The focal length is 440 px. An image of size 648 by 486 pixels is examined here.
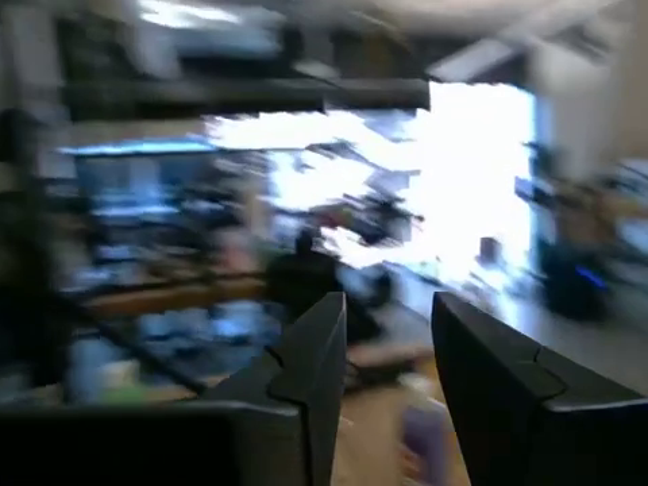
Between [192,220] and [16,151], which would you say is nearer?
[16,151]

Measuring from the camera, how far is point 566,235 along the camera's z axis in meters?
3.488

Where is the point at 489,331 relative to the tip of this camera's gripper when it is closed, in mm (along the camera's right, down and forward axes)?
(12, -1, -29)

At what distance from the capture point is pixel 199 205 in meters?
3.530

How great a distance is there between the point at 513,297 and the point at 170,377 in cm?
360.5

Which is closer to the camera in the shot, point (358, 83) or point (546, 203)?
point (546, 203)

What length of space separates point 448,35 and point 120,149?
2.979 meters

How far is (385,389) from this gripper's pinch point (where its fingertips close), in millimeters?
700

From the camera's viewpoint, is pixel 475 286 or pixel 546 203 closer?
pixel 546 203

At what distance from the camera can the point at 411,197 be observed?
3925mm

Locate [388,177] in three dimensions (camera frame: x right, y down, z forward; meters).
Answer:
(0.578, -0.585, 3.902)

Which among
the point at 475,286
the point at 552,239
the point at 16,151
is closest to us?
the point at 16,151

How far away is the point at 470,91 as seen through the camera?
12.845ft

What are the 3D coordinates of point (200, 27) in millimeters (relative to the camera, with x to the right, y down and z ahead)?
(-993, -1743, 3609)

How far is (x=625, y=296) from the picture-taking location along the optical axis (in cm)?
321.2

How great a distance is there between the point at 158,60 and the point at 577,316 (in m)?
3.924

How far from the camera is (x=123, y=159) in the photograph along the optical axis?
11.087 feet

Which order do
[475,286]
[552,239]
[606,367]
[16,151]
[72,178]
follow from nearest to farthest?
[16,151] → [606,367] → [72,178] → [552,239] → [475,286]

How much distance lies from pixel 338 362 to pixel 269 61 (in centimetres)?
402.9

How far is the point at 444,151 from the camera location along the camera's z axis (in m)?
3.925

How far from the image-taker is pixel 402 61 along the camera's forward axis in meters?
3.931

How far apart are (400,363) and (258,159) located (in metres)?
3.078

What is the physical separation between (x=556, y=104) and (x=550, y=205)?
0.853m

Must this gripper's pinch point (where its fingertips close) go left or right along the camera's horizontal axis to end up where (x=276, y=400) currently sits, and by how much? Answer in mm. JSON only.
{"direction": "left", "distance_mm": 25}

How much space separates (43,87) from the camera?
326.3 centimetres

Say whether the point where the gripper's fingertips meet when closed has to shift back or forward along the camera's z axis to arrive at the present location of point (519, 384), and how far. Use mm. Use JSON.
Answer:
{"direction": "back", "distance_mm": 46}

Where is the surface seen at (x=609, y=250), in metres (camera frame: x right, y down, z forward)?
(2.244, 0.059, 3.276)
